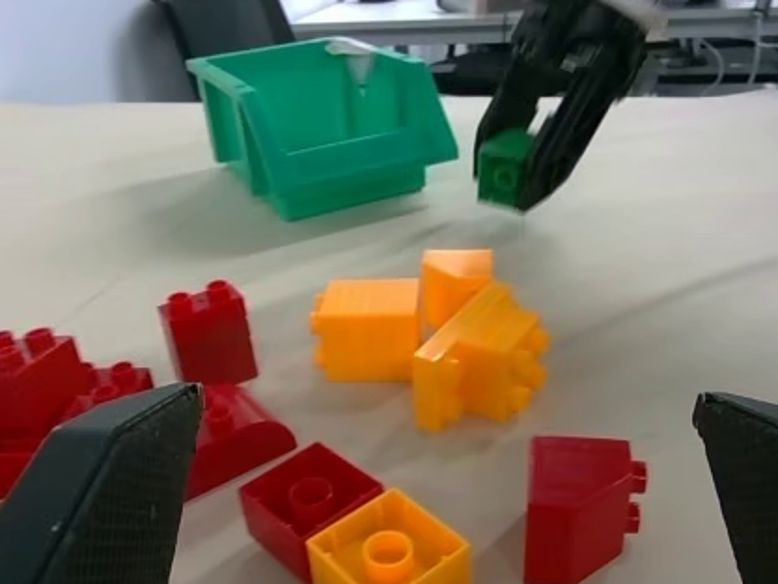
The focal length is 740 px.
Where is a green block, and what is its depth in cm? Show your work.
Position in the image: (500, 155)
Edges: (493, 203), (509, 132)
Apparent size = √((509 − 493)² + (203 − 132)²) = 73 px
Real size ≈ 3.9 cm
Distance = focal length × real size / apparent size = 740 × 3.9 / 73 = 39.5 cm
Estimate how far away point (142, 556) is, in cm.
7.9
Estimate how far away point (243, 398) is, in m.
0.257
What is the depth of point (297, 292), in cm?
37.2
